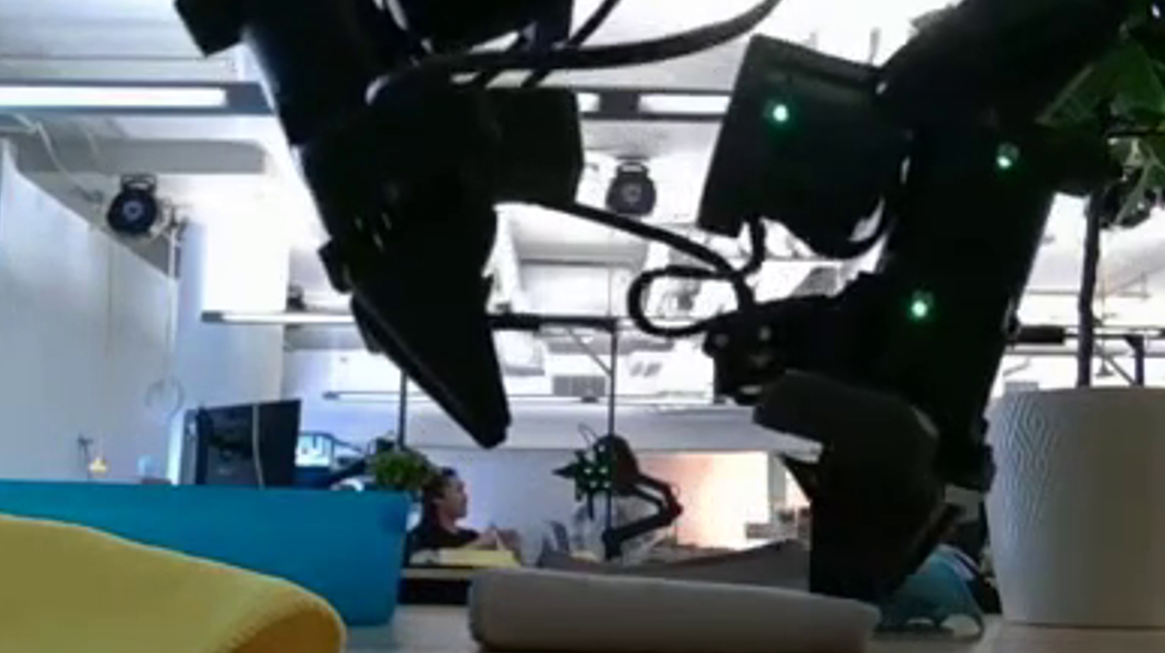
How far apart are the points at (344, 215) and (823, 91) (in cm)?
18.5
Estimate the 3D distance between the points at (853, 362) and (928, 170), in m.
0.077
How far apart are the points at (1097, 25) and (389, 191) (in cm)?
26.1
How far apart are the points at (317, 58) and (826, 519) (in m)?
0.261
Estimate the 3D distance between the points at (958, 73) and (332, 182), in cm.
22.9
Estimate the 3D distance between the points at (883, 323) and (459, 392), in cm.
16.3
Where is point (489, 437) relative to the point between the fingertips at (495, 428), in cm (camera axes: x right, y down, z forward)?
-0.4, 0.3, 1.4
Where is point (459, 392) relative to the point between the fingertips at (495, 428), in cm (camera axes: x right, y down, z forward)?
-1.2, -1.3, -2.3
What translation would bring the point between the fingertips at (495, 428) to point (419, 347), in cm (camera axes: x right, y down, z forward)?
-2.5, -2.9, -2.8
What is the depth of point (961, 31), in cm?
35.4
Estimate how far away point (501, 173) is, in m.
0.398
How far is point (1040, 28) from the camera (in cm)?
35.2
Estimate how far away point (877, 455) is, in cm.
30.5
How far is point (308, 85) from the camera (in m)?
0.374
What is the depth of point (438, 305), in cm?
36.3
